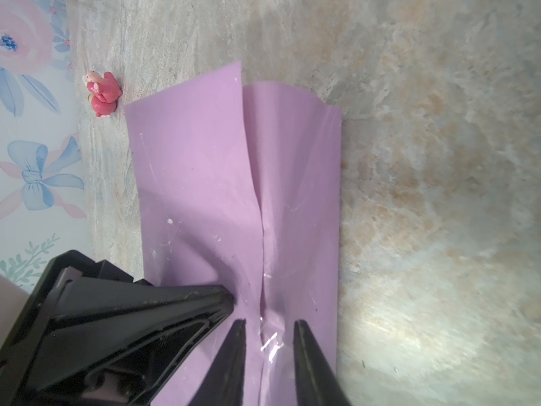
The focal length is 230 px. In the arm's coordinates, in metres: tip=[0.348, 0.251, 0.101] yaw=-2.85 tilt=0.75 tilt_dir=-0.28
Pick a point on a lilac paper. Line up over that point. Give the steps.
Lilac paper: pixel (209, 181)
Going straight down, the gripper lands at: (281, 321)
Offset right in the image ≈ -0.031 m
Offset up in the image ≈ 0.059 m
Image right, in the arm's axes = (cos(yaw), sin(yaw)) = (cos(-2.85), sin(-2.85)) = (-0.958, -0.287)
Image up, in the arm's axes = (-sin(yaw), cos(yaw)) = (0.287, -0.958)
Move = offset right × image right + offset up × image up = -0.031 × (-0.958, -0.287) + 0.059 × (0.287, -0.958) = (0.047, -0.048) m
Target = tip + move = (0.348, 0.251) + (0.047, -0.048) = (0.395, 0.203) m
Length of the move = √(0.047² + (-0.048)²) = 0.067 m
Lined up to begin with (within 0.02 m)? 0.067 ≥ 0.02, so no
